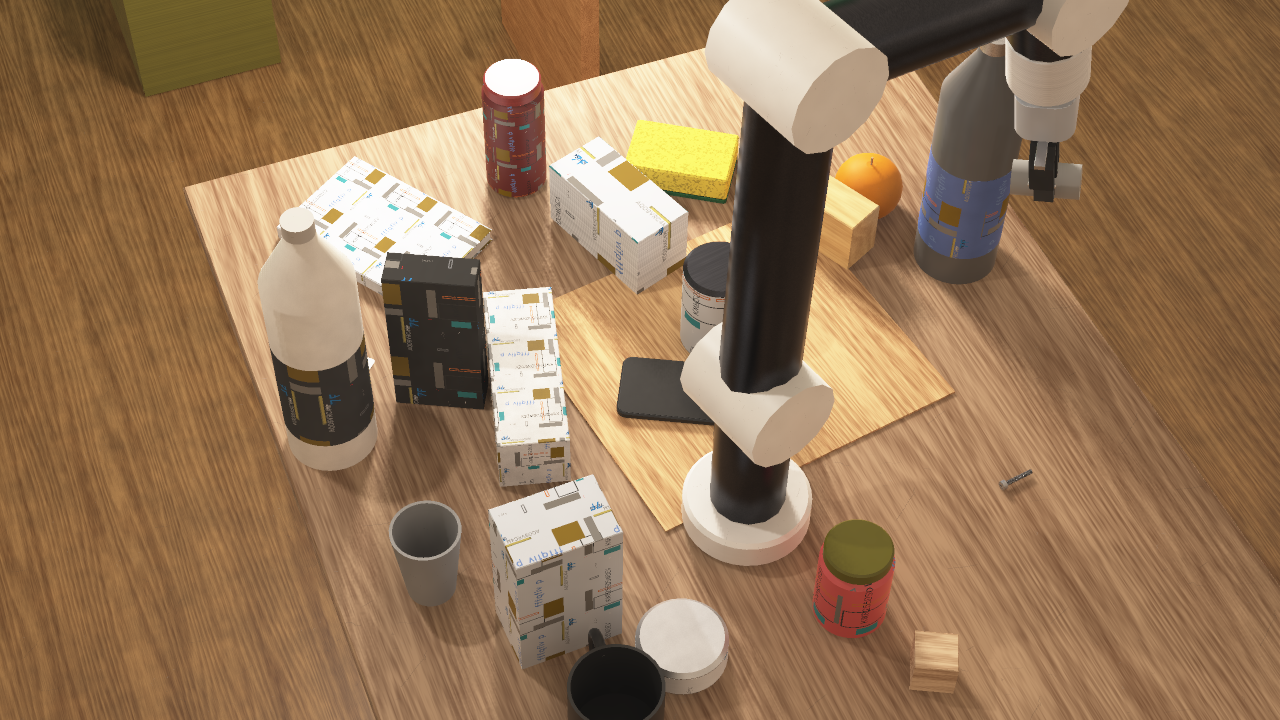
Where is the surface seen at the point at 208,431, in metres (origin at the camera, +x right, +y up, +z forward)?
(-0.667, -0.111, 3.192)

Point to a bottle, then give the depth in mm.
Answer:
[968, 170], 2049 mm

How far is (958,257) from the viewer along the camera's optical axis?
2.147 m

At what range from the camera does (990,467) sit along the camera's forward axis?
2.028 metres

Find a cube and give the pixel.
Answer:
[934, 661]

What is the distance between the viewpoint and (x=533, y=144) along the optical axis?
219.1 cm

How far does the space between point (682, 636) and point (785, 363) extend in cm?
28.0

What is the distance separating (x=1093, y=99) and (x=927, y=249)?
5.392ft

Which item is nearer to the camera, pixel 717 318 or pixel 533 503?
pixel 533 503

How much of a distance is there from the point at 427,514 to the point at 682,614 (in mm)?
250

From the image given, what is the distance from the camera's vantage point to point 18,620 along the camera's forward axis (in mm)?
2973

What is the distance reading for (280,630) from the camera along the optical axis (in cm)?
296.8

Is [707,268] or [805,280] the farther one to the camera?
[707,268]

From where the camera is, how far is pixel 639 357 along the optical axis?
209.7 cm

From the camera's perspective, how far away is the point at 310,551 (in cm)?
305.5

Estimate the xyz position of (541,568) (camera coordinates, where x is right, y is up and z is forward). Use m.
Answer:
(-0.084, -0.178, 1.764)

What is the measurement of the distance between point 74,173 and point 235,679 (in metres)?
1.067

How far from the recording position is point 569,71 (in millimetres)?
3438

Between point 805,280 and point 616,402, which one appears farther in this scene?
point 616,402
